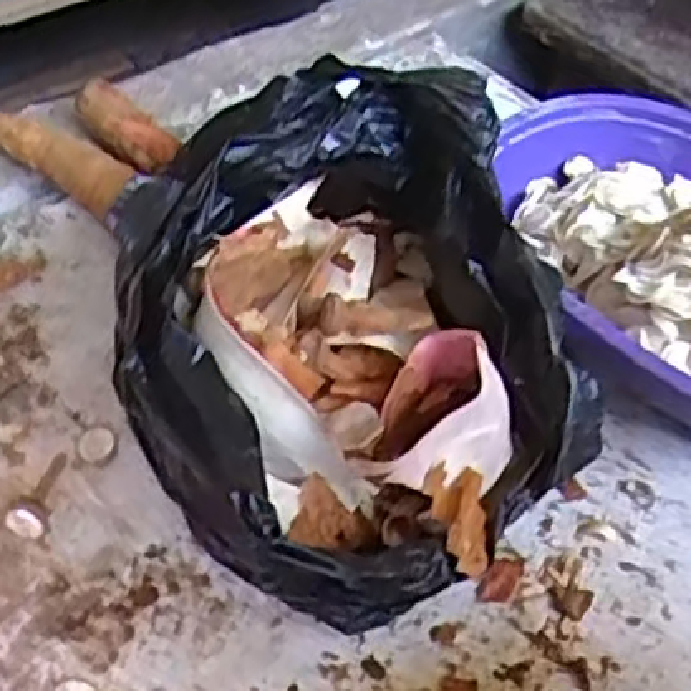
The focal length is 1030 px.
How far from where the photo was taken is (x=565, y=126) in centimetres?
68.3

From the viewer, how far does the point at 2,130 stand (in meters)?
0.696

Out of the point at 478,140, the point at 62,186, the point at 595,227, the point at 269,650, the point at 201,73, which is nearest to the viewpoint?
the point at 269,650

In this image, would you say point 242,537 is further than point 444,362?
No

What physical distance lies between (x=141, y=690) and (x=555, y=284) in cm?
27.9

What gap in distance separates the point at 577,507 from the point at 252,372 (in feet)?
0.631

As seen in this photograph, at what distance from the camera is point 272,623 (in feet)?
1.630

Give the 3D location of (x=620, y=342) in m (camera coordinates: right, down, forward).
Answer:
(0.143, -0.002, 0.533)

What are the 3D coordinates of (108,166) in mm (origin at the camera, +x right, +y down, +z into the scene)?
(-154, -116, 668)

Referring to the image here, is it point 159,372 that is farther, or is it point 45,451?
point 45,451

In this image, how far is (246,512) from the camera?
0.427 meters

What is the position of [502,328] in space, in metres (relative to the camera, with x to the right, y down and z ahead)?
(0.080, -0.008, 0.523)

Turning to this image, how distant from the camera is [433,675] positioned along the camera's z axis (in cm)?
48.1

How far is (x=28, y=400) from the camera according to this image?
0.584 meters

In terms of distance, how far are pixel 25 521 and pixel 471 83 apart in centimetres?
32.7

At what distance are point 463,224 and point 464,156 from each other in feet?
0.116

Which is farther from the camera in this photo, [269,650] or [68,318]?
[68,318]

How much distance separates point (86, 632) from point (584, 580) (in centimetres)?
24.4

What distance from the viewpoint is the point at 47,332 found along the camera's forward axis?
61.7 cm

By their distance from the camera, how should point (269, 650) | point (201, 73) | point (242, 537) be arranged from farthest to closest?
1. point (201, 73)
2. point (269, 650)
3. point (242, 537)

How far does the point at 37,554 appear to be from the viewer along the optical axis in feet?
1.702

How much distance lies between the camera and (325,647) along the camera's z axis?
0.487 metres

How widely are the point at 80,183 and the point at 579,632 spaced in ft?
1.375
